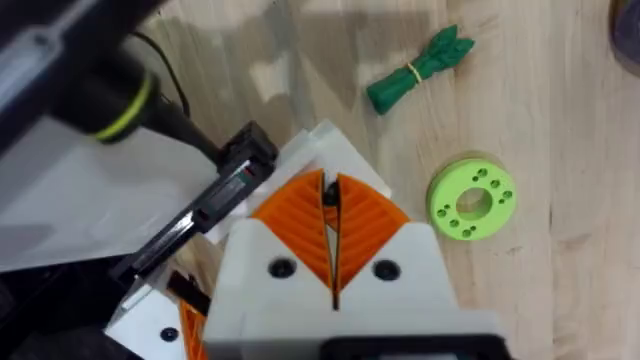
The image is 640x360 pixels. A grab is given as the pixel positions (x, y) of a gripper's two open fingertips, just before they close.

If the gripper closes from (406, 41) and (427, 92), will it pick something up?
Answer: Yes

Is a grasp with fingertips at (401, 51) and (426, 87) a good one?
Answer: Yes

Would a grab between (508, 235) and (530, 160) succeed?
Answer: No

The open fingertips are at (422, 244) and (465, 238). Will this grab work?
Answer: No

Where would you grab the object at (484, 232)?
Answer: [[425, 231], [465, 197]]

